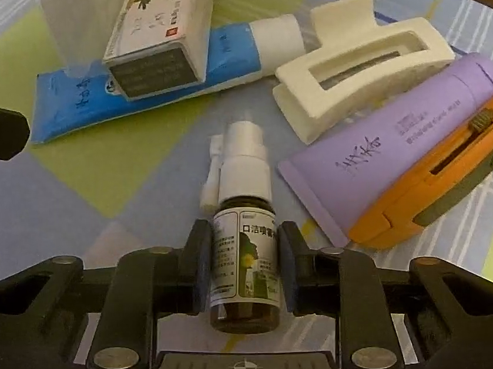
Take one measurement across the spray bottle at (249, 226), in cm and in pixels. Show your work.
Real size: about 1.9 cm
Opposite edges: (213, 229), (275, 224)
Apparent size = sqrt((275 - 213)^2 + (229 - 224)^2) = 62 px
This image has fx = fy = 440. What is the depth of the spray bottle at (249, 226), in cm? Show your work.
Depth = focal length * real size / apparent size = 440 * 1.9 / 62 = 13.5 cm
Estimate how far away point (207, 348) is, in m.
0.147
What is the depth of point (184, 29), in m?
0.170
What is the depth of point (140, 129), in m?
0.202
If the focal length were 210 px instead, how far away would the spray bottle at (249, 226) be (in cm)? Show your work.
Depth = focal length * real size / apparent size = 210 * 1.9 / 62 = 6.4 cm
